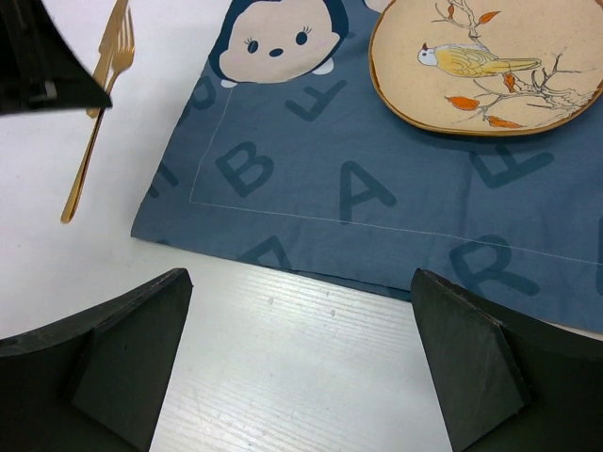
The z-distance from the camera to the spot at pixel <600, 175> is 28 cm.
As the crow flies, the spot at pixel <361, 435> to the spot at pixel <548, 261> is 18 cm.
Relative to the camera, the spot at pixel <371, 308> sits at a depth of 29 cm.
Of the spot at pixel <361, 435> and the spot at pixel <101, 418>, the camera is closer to the spot at pixel <101, 418>.
